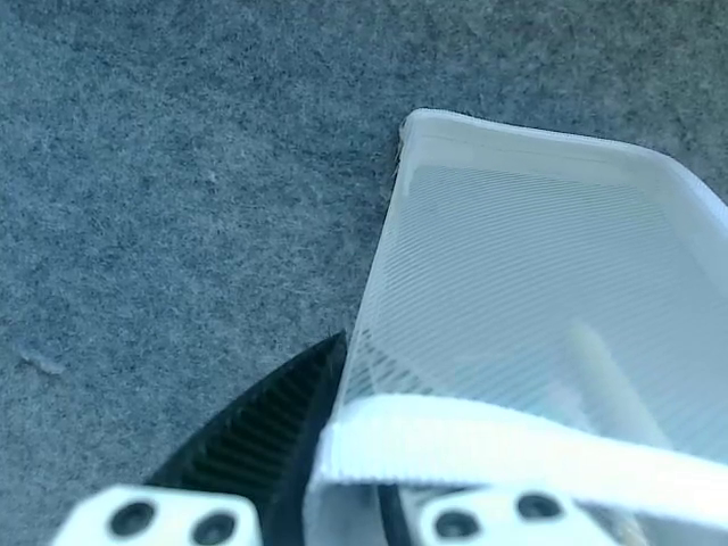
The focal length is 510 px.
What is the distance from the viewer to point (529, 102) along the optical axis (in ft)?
0.839

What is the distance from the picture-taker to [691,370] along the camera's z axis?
0.210 m

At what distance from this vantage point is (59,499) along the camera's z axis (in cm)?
26.3

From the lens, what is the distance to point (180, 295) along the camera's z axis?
0.260 metres

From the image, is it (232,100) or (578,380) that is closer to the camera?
(578,380)

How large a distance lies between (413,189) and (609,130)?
0.104 m

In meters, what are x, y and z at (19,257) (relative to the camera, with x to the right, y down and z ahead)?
(-0.172, -0.007, 0.257)

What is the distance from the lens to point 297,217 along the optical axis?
0.849 feet

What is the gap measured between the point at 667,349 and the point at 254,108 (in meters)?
0.217

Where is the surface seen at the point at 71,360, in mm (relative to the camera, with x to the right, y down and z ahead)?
(-148, 44, 260)

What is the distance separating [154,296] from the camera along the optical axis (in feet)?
0.853

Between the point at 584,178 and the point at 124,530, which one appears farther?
the point at 584,178

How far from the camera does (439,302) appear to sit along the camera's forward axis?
232mm

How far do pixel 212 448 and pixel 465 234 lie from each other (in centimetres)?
16.7

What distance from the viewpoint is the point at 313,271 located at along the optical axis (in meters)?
0.260

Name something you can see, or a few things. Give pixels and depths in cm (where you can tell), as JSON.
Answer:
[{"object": "pale stick", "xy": [604, 381], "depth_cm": 20.8}, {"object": "white mesh pouch", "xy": [534, 284]}]

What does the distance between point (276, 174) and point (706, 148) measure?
0.708 feet

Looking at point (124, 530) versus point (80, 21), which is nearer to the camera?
point (124, 530)
